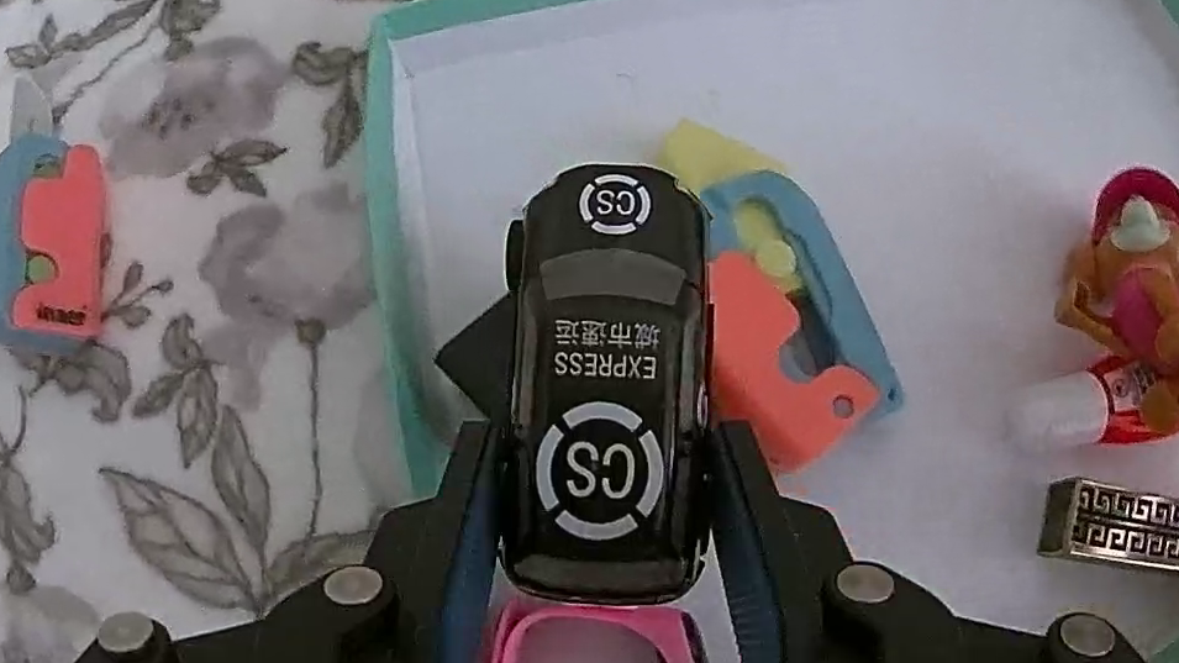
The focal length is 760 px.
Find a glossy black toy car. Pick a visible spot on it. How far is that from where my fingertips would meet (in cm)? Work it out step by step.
Where the fingertips would meet: at (596, 448), depth ≈ 13.1 cm
Glossy black toy car: at (604, 256), depth ≈ 11.4 cm
Forward = object depth − fingertip depth = 11.4 − 13.1 = -1.7 cm
Right of the fingertips ≈ 0.1 cm
Down from the fingertips ≈ -3.4 cm
Straight-line distance = √(forward² + right² + down²) = √((-1.7)² + 0.1² + (-3.4)²) = 3.8 cm
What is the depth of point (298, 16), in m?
0.247
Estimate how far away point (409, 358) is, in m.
0.176
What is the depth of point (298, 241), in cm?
21.2
